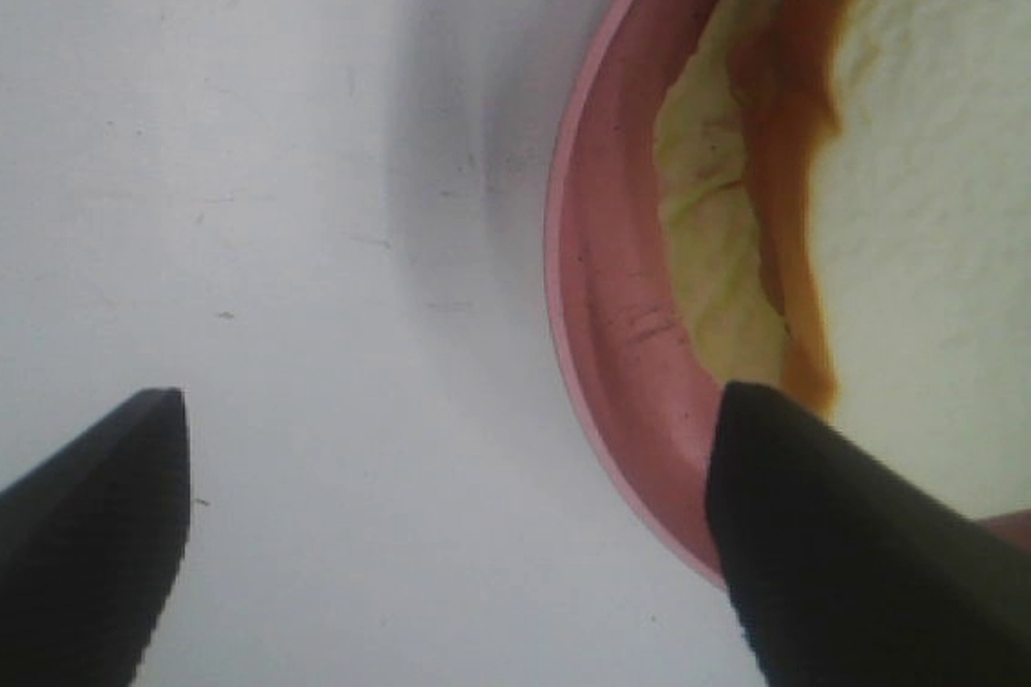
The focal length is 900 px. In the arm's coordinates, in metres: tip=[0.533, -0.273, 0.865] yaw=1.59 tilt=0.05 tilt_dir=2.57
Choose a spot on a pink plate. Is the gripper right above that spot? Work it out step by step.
Pink plate: at (598, 270)
Going straight down, the gripper lands at: (431, 201)
Error right in the picture: about 0.040 m
Error up in the picture: about -0.014 m
Picture right, in the arm's axes = (cos(yaw), sin(yaw)) = (cos(1.59), sin(1.59)) = (-0.019, 1.000)
Picture up, in the arm's axes = (-sin(yaw), cos(yaw)) = (-1.000, -0.019)
Move = error right * picture right + error up * picture up = 0.040 * (-0.019, 1.000) + (-0.014) * (-1.000, -0.019) = (0.013, 0.040) m
Goal = tip + move = (0.533, -0.273) + (0.013, 0.040) = (0.546, -0.233) m
Length of the move = sqrt(0.013^2 + 0.040^2) = 0.042 m
Lined up (within 0.02 m)? 0.042 >= 0.02, so no
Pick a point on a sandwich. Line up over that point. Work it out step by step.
Sandwich: at (905, 178)
Going straight down, the gripper lands at: (431, 201)
Error right in the picture: about 0.087 m
Error up in the picture: about 0.021 m
Picture right, in the arm's axes = (cos(yaw), sin(yaw)) = (cos(1.59), sin(1.59)) = (-0.019, 1.000)
Picture up, in the arm's axes = (-sin(yaw), cos(yaw)) = (-1.000, -0.019)
Move = error right * picture right + error up * picture up = 0.087 * (-0.019, 1.000) + 0.021 * (-1.000, -0.019) = (-0.023, 0.087) m
Goal = tip + move = (0.533, -0.273) + (-0.023, 0.087) = (0.510, -0.186) m
Length of the move = sqrt((-0.023)^2 + 0.087^2) = 0.090 m
Lined up to begin with (within 0.02 m)? 0.090 >= 0.02, so no
